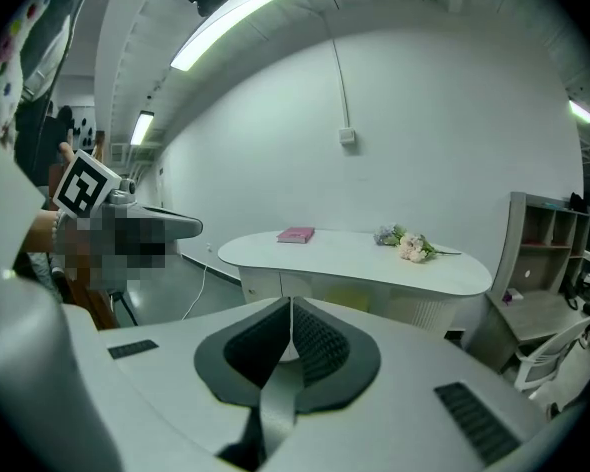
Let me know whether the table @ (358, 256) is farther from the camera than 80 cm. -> no
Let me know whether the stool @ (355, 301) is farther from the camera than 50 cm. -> yes
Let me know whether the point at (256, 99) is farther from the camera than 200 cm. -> no
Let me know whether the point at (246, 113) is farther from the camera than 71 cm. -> yes
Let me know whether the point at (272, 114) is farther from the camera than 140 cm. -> no
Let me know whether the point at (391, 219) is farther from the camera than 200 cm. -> no
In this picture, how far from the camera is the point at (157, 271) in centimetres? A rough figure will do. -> 195 cm
